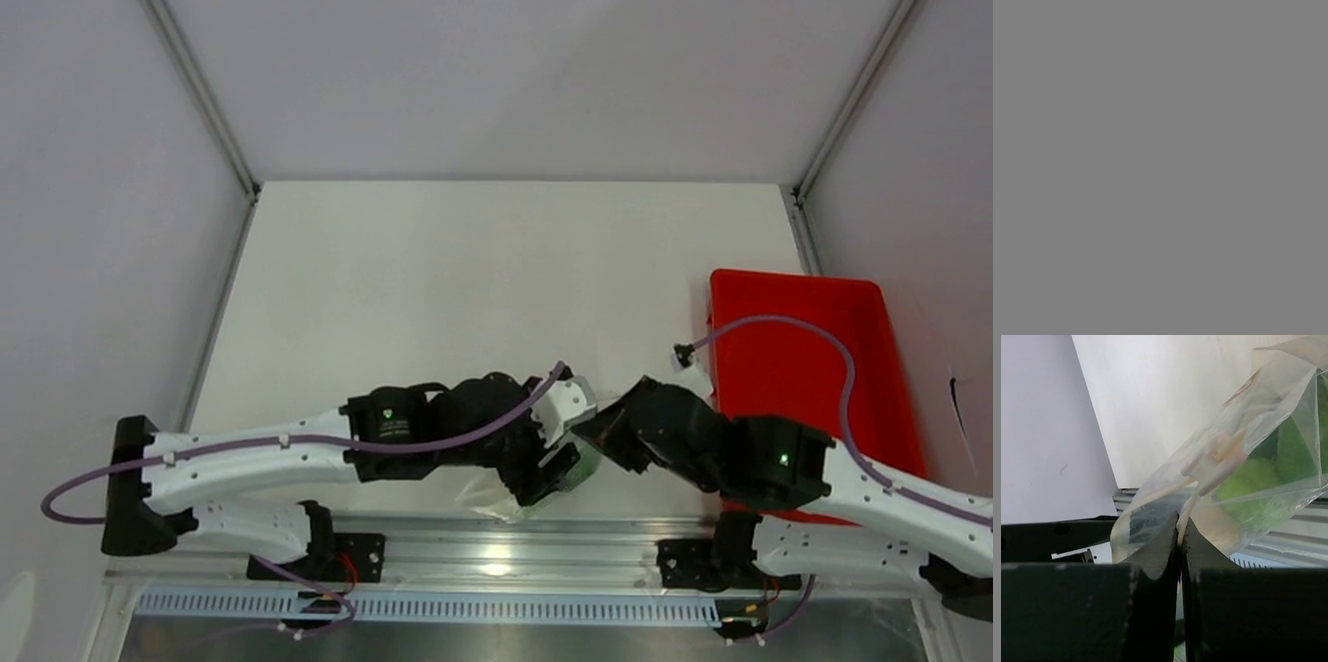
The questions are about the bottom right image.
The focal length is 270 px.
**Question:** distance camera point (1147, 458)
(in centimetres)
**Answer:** Roughly 59.6 centimetres.

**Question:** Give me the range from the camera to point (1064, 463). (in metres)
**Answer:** Depth: 0.778 metres.

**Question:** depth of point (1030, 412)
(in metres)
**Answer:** 0.726 metres or so.

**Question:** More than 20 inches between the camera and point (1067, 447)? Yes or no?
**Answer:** Yes

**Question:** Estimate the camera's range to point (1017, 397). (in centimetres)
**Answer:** Roughly 70.9 centimetres from the viewpoint.

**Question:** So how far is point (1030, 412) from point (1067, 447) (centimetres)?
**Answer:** The distance is about 12.9 centimetres.

